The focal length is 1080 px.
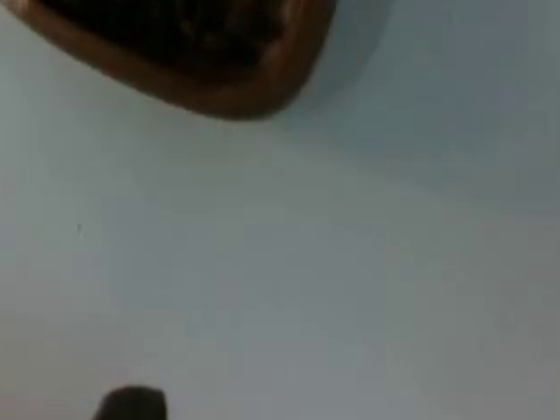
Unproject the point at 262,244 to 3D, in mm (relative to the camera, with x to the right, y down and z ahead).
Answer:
(-5, 10, 300)

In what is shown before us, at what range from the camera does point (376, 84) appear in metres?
0.30

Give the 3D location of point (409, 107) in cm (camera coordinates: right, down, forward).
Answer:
(3.5, -2.8, 29.8)

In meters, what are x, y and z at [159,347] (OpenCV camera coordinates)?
(-0.034, 0.038, 0.301)

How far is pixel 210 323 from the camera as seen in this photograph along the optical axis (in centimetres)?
30.1

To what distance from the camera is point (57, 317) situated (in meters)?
0.30

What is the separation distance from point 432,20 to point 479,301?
0.08 meters

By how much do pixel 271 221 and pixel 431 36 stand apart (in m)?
0.07

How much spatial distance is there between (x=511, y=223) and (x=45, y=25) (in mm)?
135

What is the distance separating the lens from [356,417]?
29.8cm

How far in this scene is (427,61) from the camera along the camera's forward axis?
29.8 cm

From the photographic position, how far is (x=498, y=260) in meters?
0.30

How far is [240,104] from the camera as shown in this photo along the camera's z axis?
27.9 cm

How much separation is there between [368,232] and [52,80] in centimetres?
9.9

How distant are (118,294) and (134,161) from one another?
3.8 cm

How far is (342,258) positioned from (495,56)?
0.07 m

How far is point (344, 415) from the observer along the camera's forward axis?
0.30 metres

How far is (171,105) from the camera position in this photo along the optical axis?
302 mm
